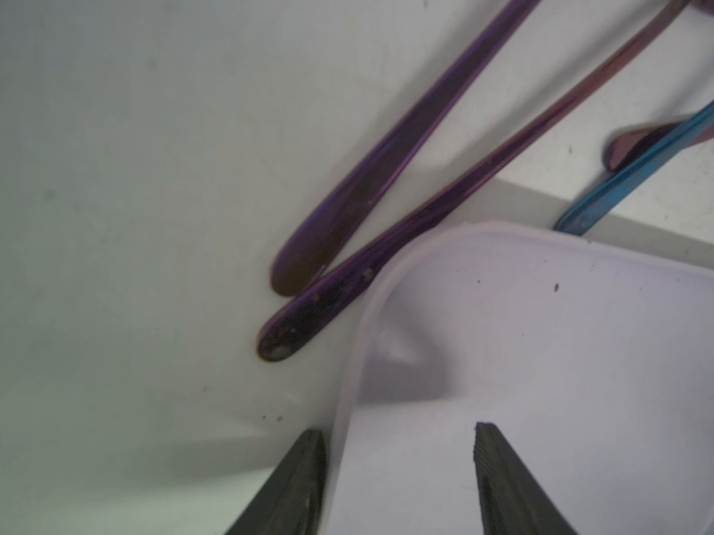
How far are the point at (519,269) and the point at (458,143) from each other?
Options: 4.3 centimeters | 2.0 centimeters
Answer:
4.3 centimeters
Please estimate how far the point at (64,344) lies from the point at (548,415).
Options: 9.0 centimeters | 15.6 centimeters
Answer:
15.6 centimeters
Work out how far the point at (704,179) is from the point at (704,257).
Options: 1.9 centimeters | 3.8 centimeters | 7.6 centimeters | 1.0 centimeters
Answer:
3.8 centimeters
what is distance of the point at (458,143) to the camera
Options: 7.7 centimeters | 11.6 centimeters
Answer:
7.7 centimeters
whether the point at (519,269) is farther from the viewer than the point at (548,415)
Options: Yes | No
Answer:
No
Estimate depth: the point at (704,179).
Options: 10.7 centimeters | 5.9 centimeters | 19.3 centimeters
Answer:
10.7 centimeters
